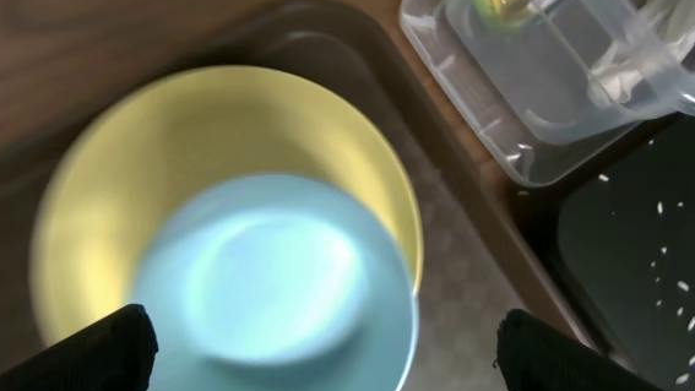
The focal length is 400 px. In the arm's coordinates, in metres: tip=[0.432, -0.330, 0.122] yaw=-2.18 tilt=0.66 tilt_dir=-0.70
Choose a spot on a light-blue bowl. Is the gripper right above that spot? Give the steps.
Light-blue bowl: pixel (272, 289)
Where the gripper would land: (309, 295)
Gap right in the image ≈ -0.019 m
Gap up in the image ≈ 0.003 m
Image right, in the arm's axes = (cos(yaw), sin(yaw)) = (cos(-2.18), sin(-2.18)) = (-0.572, -0.820)
Image up, in the arm's axes = (-sin(yaw), cos(yaw)) = (0.820, -0.572)
Move = gap right × image right + gap up × image up = -0.019 × (-0.572, -0.820) + 0.003 × (0.820, -0.572) = (0.013, 0.014) m
Target = tip + move = (0.432, -0.330) + (0.013, 0.014) = (0.445, -0.316) m
Distance to move = √(0.013² + 0.014²) = 0.019 m
Lined up (within 0.02 m)? 0.019 < 0.02, so yes
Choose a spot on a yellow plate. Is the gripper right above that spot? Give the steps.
Yellow plate: pixel (223, 123)
Where the gripper would land: (309, 295)
Gap right in the image ≈ -0.049 m
Gap up in the image ≈ 0.091 m
Image right, in the arm's axes = (cos(yaw), sin(yaw)) = (cos(-2.18), sin(-2.18)) = (-0.572, -0.820)
Image up, in the arm's axes = (-sin(yaw), cos(yaw)) = (0.820, -0.572)
Move = gap right × image right + gap up × image up = -0.049 × (-0.572, -0.820) + 0.091 × (0.820, -0.572) = (0.103, -0.012) m
Target = tip + move = (0.432, -0.330) + (0.103, -0.012) = (0.535, -0.342) m
Distance to move = √(0.103² + (-0.012)²) = 0.104 m
Lined up (within 0.02 m)? 0.104 ≥ 0.02, so no
